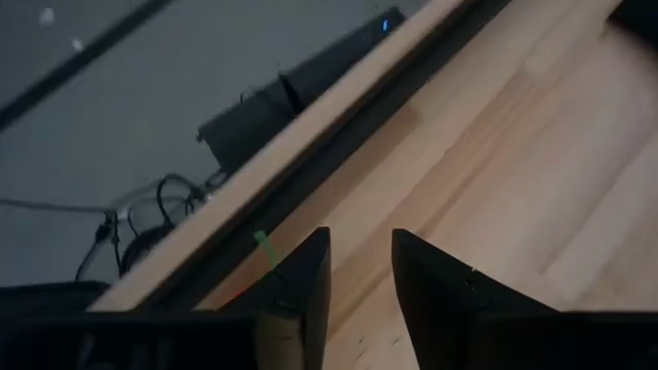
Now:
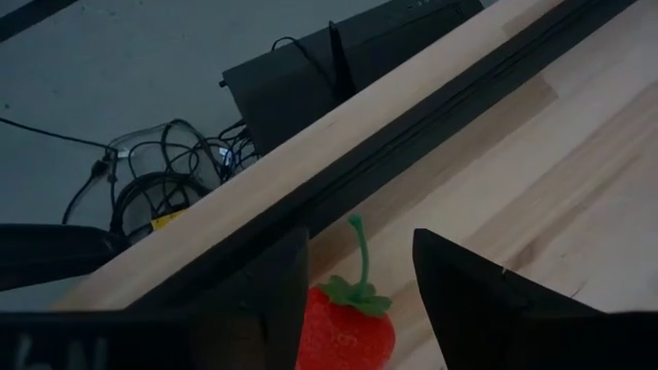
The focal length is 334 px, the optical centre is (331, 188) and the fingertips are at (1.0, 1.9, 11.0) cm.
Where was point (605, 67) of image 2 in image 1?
[456, 91]
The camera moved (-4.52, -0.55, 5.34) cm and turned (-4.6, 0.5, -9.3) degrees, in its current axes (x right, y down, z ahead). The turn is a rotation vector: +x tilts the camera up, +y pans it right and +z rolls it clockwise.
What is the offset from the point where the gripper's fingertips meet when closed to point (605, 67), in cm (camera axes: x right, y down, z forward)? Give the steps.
In image 1: (456, 91)
Lens distortion: small
Corrected for the turn = (456, 91) rotated by (4.6, -0.5, 9.3) degrees = (472, 84)
Disparity in x = 472 − 605 = -133 px
Pixels from centre = 472 − 331 = 141 px
Depth = (focal length × move right − pixels from centre × move ahead) / disparity = (334 × (-4.52) − 141 × 5.34) / (-133) = (-1509.68 − 752.94) / (-133) = -2262.62 / (-133) = 17.0 cm
Right of the camera ≈ 14.1 cm
Down from the camera ≈ -6.3 cm
From the fingertips = (right, down, depth) − fingertips = (14.1, -6.3, 17.0) − (1.0, 1.9, 11.0) = (13.1, -8.2, 6.0) cm
Would the fingertips close on that exact spot? no
